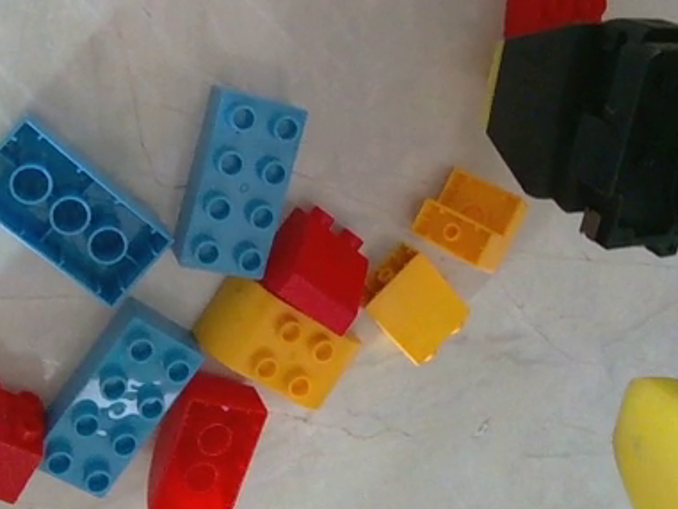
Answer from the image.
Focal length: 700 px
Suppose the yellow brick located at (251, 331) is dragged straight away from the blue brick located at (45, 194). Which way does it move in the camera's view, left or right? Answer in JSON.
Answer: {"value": "right"}
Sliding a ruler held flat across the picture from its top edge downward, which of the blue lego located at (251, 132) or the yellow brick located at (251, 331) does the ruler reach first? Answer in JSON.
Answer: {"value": "the blue lego"}
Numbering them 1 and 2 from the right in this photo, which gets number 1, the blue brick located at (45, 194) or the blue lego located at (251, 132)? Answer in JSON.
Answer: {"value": "the blue lego"}
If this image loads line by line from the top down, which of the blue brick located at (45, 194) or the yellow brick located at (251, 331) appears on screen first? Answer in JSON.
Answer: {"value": "the blue brick"}
